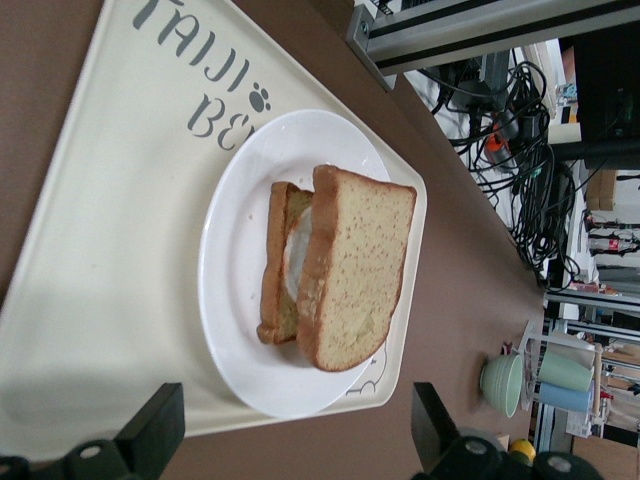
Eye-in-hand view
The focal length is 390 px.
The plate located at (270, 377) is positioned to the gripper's left.
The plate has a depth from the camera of 0.30 m.
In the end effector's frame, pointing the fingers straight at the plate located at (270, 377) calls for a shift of 0.03 m to the left and 0.05 m down.
